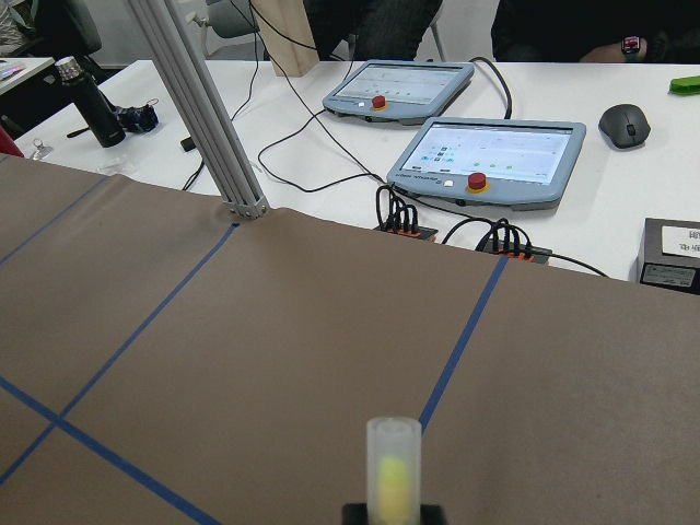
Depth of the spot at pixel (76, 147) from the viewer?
Maybe 141.5 cm.
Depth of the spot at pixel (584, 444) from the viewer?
Maybe 43.2 cm.
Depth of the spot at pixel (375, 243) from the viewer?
Maybe 67.3 cm.
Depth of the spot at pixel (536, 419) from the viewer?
Maybe 45.8 cm.
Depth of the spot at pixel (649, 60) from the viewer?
Maybe 116.6 cm.
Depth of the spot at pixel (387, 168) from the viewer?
Maybe 97.5 cm.
